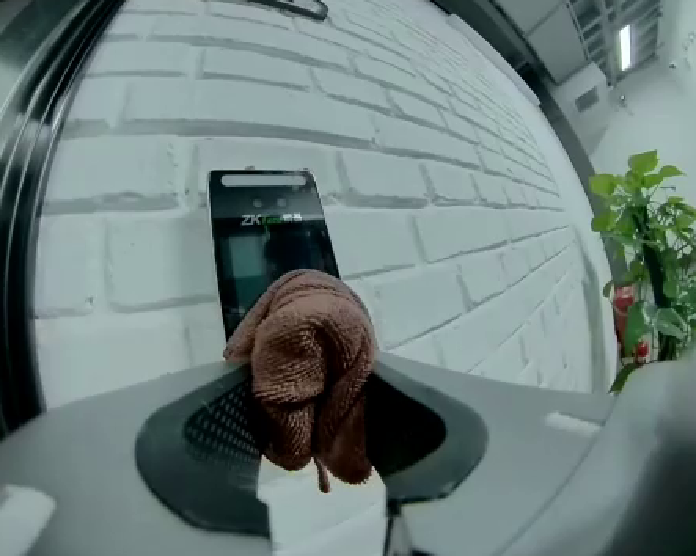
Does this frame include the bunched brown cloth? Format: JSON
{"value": true}

